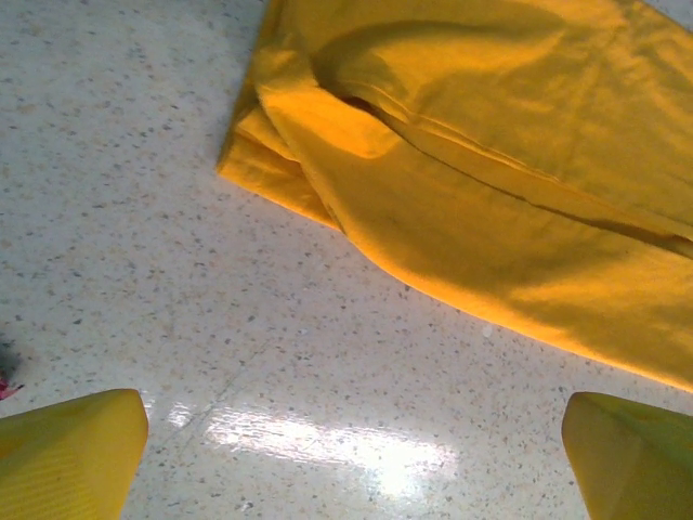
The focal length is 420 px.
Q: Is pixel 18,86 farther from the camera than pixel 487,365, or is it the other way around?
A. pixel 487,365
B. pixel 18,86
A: A
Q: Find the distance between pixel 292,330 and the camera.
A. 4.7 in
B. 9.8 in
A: B
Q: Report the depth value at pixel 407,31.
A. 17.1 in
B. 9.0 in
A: B
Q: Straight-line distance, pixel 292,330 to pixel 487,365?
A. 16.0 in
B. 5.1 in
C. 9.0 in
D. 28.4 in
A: B
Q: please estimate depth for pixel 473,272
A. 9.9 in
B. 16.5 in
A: A
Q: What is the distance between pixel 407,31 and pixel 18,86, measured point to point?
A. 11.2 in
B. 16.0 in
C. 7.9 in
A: C
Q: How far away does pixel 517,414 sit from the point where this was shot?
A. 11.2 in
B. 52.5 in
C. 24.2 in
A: A
